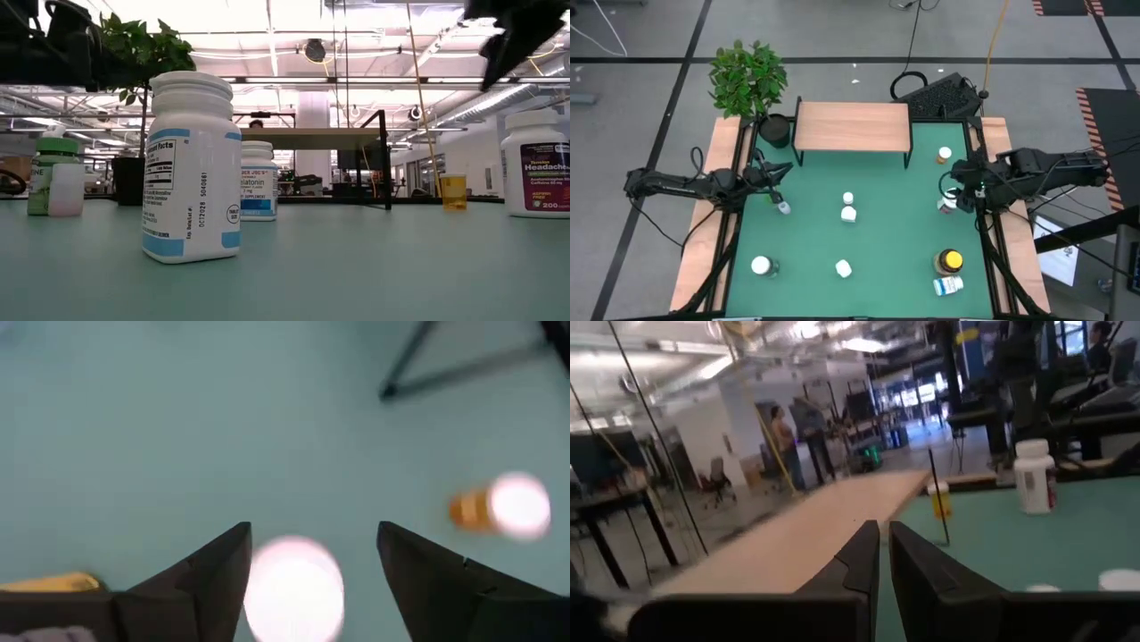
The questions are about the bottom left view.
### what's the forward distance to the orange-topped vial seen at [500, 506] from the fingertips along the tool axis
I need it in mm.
Approx. 107 mm.

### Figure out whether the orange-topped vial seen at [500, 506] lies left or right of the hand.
Right.

